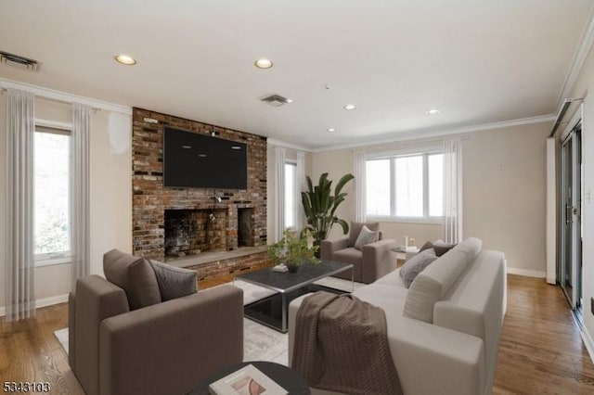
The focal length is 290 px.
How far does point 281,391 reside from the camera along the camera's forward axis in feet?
3.59

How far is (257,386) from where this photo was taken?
1.11 meters

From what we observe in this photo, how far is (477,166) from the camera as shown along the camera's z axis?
4.91m

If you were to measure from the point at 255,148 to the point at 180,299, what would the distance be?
4.06 meters

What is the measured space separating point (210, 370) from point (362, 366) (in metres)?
1.01

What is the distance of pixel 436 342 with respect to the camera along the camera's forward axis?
137 cm

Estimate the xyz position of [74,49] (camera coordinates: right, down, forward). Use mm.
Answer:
(-1843, -1227, 2373)

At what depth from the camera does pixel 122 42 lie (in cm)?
226

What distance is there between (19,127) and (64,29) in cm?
164

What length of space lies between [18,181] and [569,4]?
195 inches

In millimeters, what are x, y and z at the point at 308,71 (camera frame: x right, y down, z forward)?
(113, -1229, 2797)

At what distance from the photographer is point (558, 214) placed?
3.99 metres

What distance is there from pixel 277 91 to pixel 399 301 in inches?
99.5

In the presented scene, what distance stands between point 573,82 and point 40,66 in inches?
205

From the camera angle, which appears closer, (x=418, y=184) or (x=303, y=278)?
(x=303, y=278)

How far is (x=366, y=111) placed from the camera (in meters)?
4.09

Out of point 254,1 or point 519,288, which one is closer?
point 254,1

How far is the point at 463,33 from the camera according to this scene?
2154mm

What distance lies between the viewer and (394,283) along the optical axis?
2752mm

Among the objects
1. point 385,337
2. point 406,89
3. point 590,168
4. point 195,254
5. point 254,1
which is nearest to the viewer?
point 385,337

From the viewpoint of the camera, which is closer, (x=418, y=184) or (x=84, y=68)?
(x=84, y=68)

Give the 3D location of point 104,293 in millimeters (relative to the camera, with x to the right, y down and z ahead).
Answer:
(-1091, 544, 1622)

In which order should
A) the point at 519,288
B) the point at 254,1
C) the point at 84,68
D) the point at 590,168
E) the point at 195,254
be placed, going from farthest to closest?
the point at 195,254 → the point at 519,288 → the point at 84,68 → the point at 590,168 → the point at 254,1
